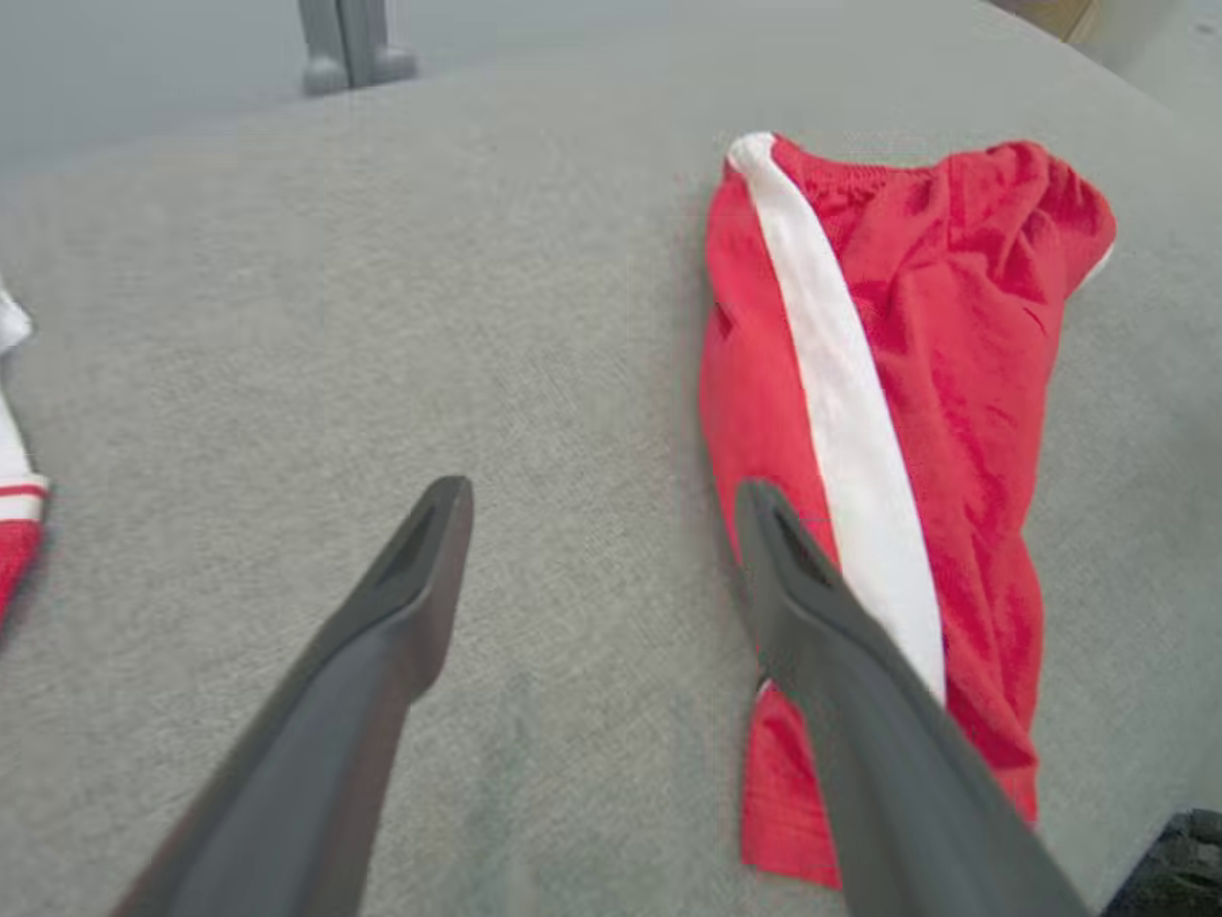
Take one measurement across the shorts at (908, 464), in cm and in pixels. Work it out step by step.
True span ≈ 11.2 cm
Edges: (706, 436), (1035, 482)
Span in the image = √((1035 − 706)² + (482 − 436)²) = 332 px
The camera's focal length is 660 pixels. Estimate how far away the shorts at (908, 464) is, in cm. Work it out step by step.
Distance from the camera = focal length × true span ÷ span in the image = 660 × 11.2 ÷ 332 = 22.3 cm
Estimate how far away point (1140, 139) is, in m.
0.451
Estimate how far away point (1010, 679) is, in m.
0.199
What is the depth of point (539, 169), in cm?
32.3
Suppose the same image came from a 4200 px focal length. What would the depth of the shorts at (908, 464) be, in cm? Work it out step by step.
Distance from the camera = focal length × true span ÷ span in the image = 4200 × 11.2 ÷ 332 = 141.7 cm
